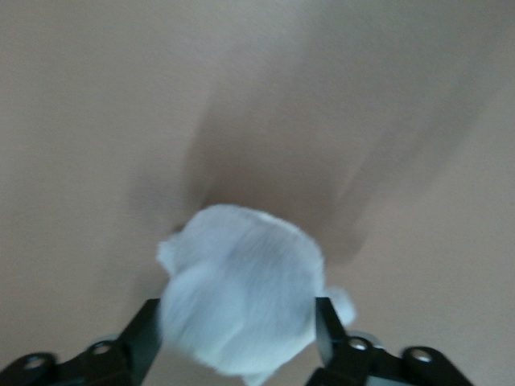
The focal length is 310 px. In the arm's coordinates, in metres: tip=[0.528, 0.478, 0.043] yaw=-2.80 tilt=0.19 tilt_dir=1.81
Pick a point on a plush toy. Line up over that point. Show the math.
Plush toy: pixel (245, 269)
Spot straight below the gripper: (238, 307)
Error right in the image ~ 0.005 m
Error up in the image ~ 0.029 m
Image right, in the arm's axes = (cos(yaw), sin(yaw)) = (cos(-2.80), sin(-2.80)) = (-0.942, -0.335)
Image up, in the arm's axes = (-sin(yaw), cos(yaw)) = (0.335, -0.942)
Move = error right * image right + error up * image up = 0.005 * (-0.942, -0.335) + 0.029 * (0.335, -0.942) = (0.005, -0.029) m
Target = tip + move = (0.528, 0.478) + (0.005, -0.029) = (0.533, 0.449) m
Distance to move = sqrt(0.005**2 + (-0.029)**2) = 0.029 m
Lined up before the move (within 0.02 m)? 0.029 >= 0.02, so no
